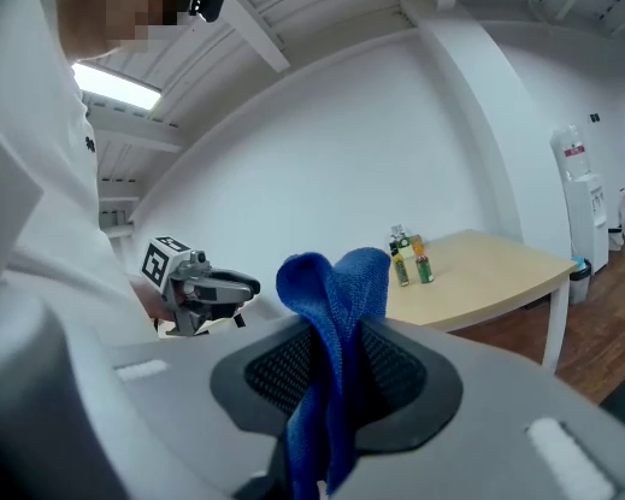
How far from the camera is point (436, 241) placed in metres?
1.167

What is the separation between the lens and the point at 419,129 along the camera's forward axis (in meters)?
1.075

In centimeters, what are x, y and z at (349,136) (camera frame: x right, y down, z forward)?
(29.1, -93.4, 130.1)

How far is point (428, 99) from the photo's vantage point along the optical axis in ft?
3.201

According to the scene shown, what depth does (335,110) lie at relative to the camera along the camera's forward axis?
50.72 inches

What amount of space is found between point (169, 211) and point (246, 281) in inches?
121.87

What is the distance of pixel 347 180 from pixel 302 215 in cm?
49.7

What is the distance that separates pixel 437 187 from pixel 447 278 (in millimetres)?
878

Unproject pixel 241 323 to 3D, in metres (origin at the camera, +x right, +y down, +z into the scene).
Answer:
(-0.695, 0.717, 1.716)

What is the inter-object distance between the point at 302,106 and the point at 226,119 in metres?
0.918

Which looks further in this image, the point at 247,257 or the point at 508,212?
the point at 247,257

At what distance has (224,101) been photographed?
1.603 m

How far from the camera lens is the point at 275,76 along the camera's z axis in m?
1.318

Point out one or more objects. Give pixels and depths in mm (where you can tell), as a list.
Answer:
- blue cloth (330, 317)
- orange cap (418, 248): 1142 mm

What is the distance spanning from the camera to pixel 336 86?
1.224m

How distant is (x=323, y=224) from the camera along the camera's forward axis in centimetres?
154.5

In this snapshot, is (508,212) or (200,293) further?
(508,212)

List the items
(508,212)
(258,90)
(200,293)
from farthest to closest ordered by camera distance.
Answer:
(258,90), (508,212), (200,293)
